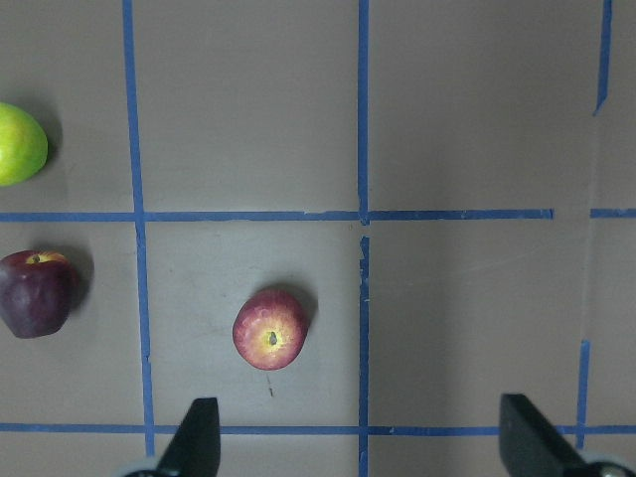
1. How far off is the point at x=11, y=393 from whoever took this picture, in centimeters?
roughly 51.7 centimeters
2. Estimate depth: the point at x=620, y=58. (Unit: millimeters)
roughly 464 millimeters
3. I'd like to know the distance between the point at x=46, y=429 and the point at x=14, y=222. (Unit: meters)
roughly 0.237 meters
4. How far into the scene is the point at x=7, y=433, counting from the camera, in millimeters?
roughly 522 millimeters
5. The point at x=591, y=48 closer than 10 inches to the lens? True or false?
false
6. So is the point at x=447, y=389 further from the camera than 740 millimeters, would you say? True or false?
false
